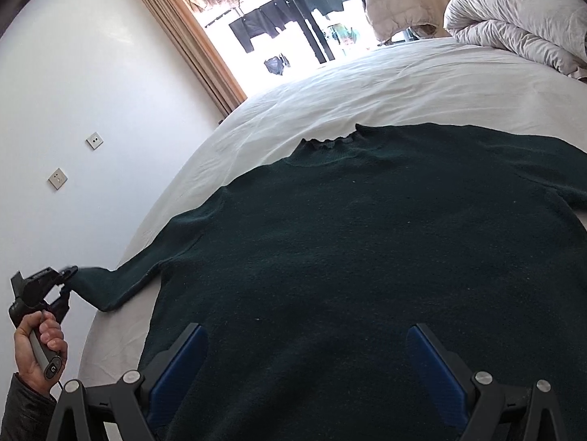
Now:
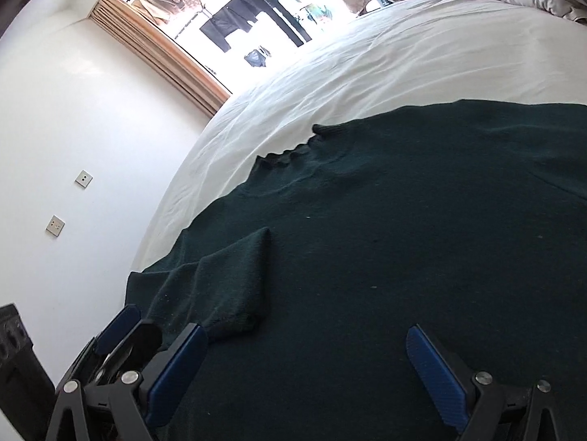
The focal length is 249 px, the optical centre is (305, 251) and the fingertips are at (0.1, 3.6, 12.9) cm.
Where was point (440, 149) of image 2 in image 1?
[453, 151]
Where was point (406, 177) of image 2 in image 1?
[429, 163]
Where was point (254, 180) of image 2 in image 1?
[300, 155]
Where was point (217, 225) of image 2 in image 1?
[262, 184]
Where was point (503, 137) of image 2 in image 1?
[496, 151]
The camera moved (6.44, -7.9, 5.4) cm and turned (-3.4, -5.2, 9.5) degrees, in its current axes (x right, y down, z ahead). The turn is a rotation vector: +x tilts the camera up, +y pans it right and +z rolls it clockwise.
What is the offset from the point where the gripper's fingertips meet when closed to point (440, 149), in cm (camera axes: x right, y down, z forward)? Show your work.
Same point in image 1: (453, 151)
Lens distortion: too large to triangulate
Depth ~ 16.0 cm
Right of the camera ~ 10.4 cm
Down from the camera ~ -7.9 cm
Offset = (right, down, depth) - fingertips = (10.4, -7.9, 16.0) - (0.1, 3.6, 12.9) = (10.3, -11.5, 3.1) cm
Would closing now pinch that exact spot? no
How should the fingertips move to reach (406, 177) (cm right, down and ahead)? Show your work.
Same point in image 1: (429, 163)
Lens distortion: too large to triangulate
Depth ~ 16.5 cm
Right of the camera ~ 7.3 cm
Down from the camera ~ -5.4 cm
Offset = (right, down, depth) - fingertips = (7.3, -5.4, 16.5) - (0.1, 3.6, 12.9) = (7.2, -9.0, 3.6) cm
Would closing now pinch that exact spot? no
